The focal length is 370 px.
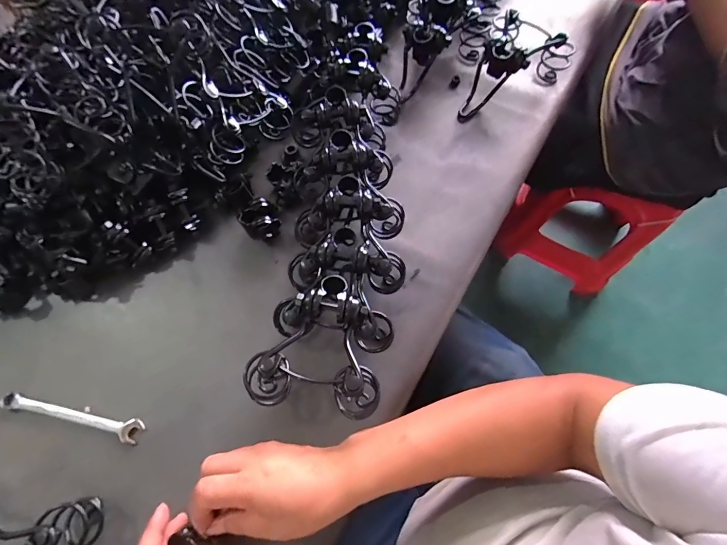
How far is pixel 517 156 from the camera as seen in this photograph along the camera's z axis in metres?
0.53

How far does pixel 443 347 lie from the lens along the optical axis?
0.54m

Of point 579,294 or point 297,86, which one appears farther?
point 579,294

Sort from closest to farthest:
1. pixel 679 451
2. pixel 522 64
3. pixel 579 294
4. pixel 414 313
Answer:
pixel 679 451 → pixel 414 313 → pixel 522 64 → pixel 579 294

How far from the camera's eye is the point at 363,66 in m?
0.48

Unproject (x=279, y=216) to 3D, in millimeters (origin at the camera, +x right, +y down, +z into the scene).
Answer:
(-114, -77, 505)

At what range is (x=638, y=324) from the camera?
126.5cm

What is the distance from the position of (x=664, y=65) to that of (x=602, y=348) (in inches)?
35.55

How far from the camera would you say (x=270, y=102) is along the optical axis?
0.50 meters

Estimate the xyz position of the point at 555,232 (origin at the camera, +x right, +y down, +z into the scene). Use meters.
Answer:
(0.694, -0.146, 1.363)

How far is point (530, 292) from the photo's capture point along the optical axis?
1.23 metres

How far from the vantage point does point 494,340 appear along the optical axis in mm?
543

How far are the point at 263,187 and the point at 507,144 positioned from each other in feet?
1.18

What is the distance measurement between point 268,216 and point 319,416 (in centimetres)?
24.7

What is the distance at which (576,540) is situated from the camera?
28.3 centimetres

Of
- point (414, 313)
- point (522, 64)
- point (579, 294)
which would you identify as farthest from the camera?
point (579, 294)

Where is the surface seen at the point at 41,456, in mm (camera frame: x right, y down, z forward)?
(-346, 198, 400)

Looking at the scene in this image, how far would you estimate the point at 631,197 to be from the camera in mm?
820

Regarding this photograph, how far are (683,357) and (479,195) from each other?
1.25 m

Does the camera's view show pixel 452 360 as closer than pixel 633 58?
Yes

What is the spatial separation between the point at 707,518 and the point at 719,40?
63.0 cm

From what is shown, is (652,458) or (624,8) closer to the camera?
(652,458)

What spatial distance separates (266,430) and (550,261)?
40.59 inches
